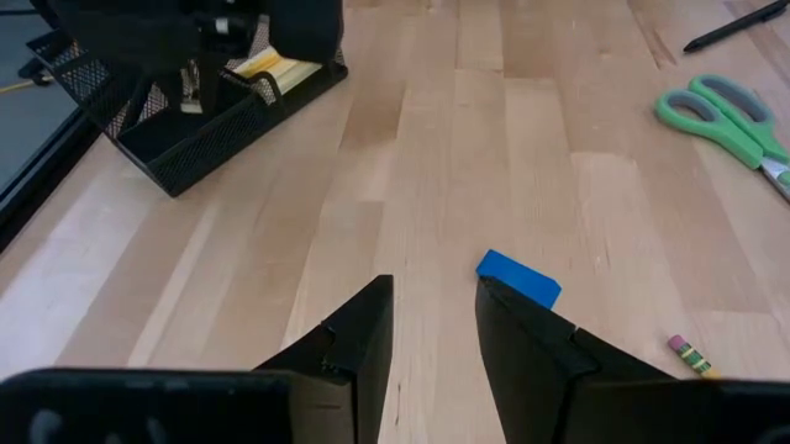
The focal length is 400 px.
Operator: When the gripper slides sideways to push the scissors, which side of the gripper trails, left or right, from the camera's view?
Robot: Left.
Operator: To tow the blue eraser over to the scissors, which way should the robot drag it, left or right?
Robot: Right.
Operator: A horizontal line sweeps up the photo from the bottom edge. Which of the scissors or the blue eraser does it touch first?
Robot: The blue eraser.
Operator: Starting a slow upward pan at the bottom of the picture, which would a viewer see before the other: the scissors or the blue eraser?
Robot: The blue eraser.
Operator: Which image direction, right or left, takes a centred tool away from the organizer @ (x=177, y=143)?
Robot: Right.
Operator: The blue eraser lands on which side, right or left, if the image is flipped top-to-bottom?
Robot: Right.
